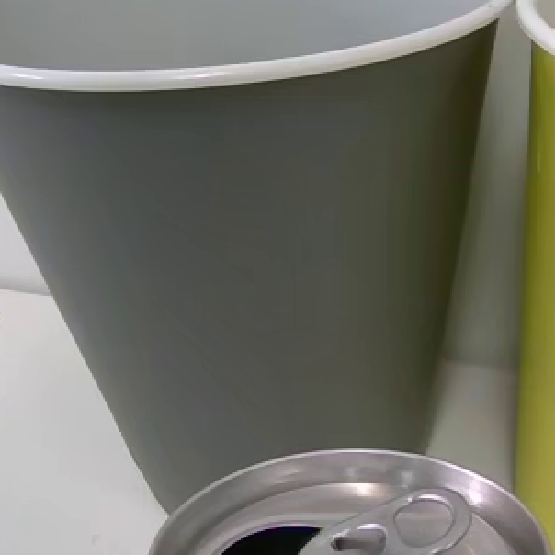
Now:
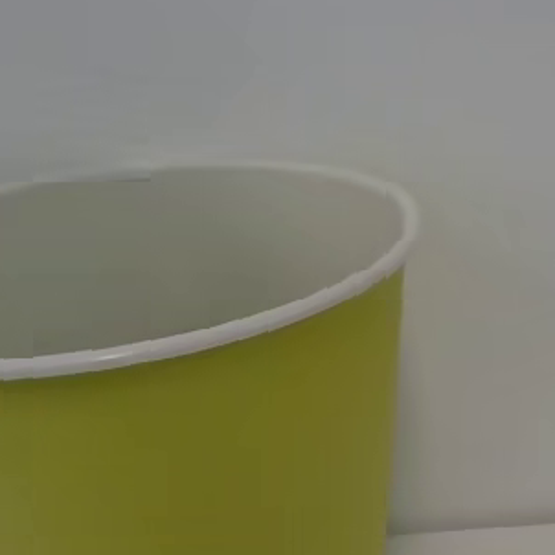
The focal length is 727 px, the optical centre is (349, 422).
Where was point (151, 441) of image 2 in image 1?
out of view
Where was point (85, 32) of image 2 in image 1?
out of view
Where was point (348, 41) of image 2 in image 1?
out of view
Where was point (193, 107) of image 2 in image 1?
out of view
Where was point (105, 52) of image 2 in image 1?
out of view
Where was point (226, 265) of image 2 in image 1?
out of view
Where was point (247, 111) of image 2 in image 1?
out of view
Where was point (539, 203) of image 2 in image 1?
out of view
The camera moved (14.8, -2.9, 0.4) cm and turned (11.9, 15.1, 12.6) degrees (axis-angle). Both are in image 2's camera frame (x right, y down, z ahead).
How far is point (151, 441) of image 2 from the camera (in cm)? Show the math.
Same point in image 1: out of view, so can't triangulate
Depth ≈ 18.3 cm
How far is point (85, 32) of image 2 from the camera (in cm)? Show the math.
Same point in image 1: out of view, so can't triangulate
Depth ≈ 30.6 cm
